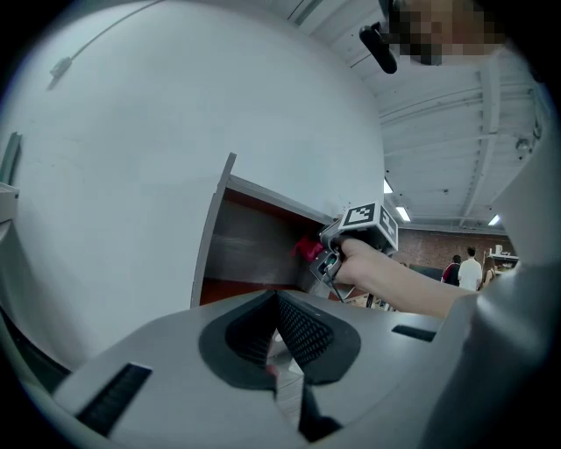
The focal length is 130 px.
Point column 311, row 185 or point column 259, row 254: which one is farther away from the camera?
Point column 311, row 185
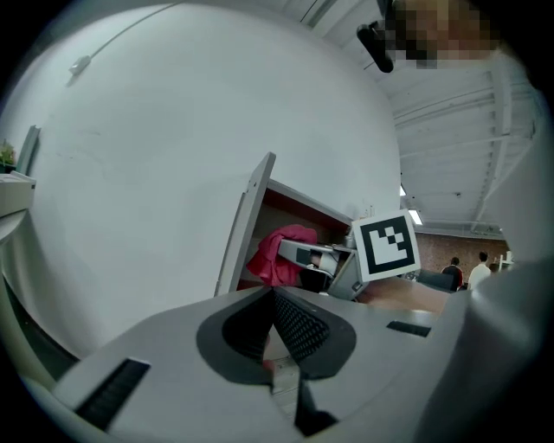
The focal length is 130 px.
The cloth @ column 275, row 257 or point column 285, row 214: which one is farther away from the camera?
Point column 285, row 214
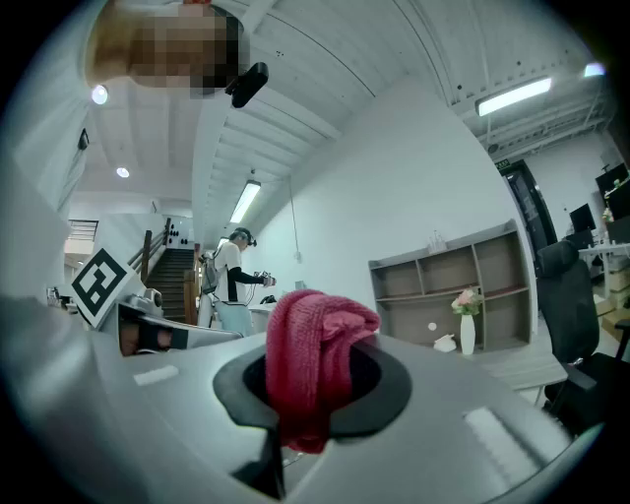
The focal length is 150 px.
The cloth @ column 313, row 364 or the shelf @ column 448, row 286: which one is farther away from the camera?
The shelf
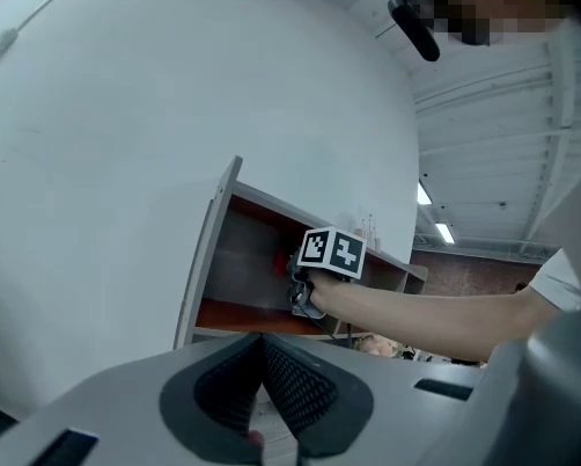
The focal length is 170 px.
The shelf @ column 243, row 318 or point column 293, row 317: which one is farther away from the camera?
Point column 293, row 317
